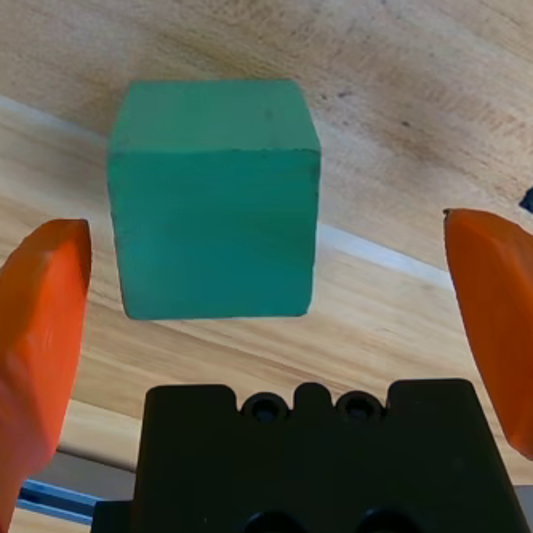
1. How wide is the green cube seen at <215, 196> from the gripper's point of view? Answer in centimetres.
The green cube seen at <215, 196>: about 4.0 cm.
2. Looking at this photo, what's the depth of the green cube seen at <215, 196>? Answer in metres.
0.121 m or so.
